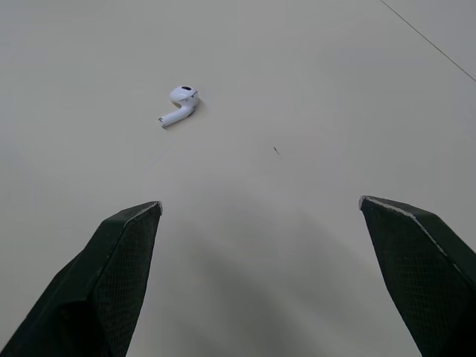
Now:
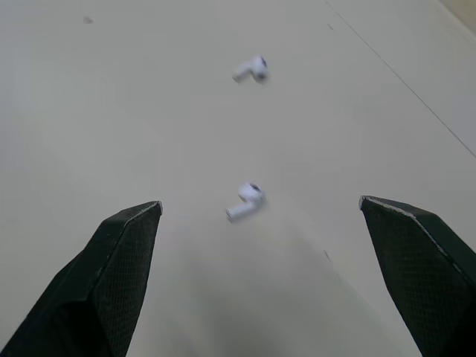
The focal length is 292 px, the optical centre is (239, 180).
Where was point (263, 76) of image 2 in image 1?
out of view
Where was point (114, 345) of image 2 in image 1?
on the gripper
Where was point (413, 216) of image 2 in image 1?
on the gripper
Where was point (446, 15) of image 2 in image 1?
out of view
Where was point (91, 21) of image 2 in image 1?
out of view
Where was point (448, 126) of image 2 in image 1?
[404, 21]
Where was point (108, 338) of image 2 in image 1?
on the gripper
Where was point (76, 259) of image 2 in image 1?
on the gripper
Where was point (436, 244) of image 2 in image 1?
on the gripper
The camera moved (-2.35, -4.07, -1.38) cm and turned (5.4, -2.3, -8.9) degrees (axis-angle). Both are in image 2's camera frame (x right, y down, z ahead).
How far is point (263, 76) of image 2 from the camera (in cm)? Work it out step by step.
In image 1: out of view, so can't triangulate
Depth by eye ≈ 24.6 cm
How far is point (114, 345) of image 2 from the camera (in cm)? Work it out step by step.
In image 1: it moves with the camera, so can't triangulate
Depth by eye ≈ 6.5 cm
